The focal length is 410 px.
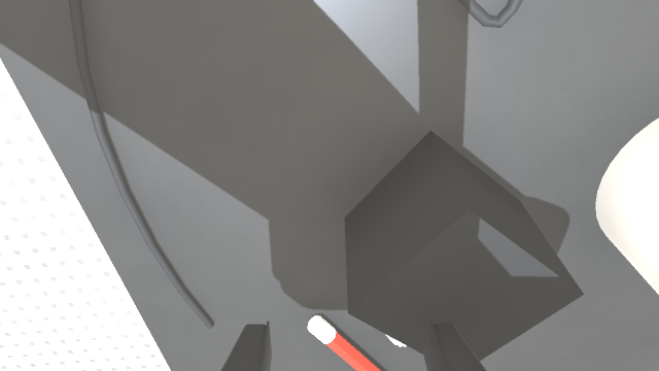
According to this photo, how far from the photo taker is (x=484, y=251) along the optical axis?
130 mm

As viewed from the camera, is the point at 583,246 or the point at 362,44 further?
the point at 583,246

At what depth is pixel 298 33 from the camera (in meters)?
0.150

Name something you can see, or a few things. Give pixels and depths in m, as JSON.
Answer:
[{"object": "block", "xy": [449, 255], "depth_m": 0.131}]

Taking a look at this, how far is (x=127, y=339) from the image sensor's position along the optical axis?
0.799 feet

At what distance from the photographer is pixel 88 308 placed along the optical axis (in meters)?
0.230

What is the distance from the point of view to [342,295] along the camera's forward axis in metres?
0.221

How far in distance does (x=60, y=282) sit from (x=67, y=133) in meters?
0.094

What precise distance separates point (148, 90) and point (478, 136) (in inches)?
5.32

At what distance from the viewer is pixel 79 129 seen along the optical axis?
171mm

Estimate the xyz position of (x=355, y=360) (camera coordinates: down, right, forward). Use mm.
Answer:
(100, 15, 236)

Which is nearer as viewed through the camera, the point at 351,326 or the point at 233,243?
the point at 233,243

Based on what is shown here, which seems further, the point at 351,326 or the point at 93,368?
the point at 93,368

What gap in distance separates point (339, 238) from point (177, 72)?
103 mm

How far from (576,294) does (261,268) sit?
0.140 meters

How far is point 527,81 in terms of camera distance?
0.159 meters

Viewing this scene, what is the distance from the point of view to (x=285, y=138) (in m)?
0.173

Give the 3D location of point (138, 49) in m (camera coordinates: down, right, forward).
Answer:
(-0.051, -0.072, 0.154)
